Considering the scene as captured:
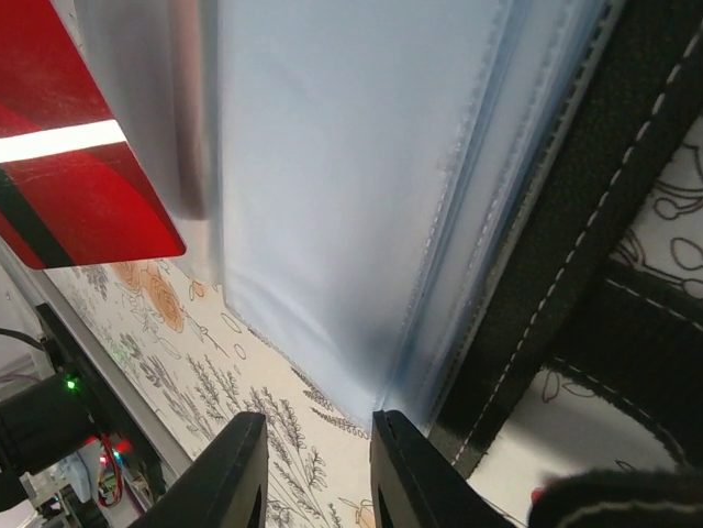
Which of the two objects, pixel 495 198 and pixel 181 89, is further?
pixel 181 89

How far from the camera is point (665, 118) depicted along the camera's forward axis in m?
0.057

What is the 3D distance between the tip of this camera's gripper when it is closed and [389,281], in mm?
34

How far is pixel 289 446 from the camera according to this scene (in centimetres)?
16.6

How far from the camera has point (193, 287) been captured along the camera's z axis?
0.171m

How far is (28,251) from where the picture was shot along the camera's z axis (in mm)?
121

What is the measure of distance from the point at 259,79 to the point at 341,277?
46 millimetres

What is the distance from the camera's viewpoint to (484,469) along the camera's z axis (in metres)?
0.102

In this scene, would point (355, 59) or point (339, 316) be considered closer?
point (355, 59)

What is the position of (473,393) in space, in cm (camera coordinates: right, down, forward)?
(2.3, 2.5, 9.3)

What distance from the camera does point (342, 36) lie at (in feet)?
0.265

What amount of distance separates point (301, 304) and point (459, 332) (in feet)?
0.158

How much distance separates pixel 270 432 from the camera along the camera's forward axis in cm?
17.3

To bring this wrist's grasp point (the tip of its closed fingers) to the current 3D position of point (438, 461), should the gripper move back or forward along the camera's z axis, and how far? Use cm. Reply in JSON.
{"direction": "back", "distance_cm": 2.5}

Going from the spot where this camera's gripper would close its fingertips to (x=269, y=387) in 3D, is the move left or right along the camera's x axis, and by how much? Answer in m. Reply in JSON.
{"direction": "left", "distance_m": 0.023}

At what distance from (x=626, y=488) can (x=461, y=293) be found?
42 mm

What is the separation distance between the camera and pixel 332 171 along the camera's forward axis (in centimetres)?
9.7

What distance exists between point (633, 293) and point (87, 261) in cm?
12.2

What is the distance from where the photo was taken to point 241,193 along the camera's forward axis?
122 mm

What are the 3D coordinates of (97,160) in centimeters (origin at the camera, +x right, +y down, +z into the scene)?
(-5.6, -2.3, 10.0)

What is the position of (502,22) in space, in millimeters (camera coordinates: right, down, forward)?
(20, -32, 65)

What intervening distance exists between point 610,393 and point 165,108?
4.78 inches

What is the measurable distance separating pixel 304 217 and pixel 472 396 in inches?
2.07

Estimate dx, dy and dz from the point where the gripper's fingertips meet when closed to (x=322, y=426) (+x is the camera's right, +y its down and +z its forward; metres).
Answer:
(-0.004, 0.015, 0.049)

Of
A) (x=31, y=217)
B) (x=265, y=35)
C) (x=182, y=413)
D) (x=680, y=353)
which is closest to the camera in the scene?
(x=680, y=353)

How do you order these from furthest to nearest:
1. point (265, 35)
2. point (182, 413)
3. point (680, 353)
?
1. point (182, 413)
2. point (265, 35)
3. point (680, 353)
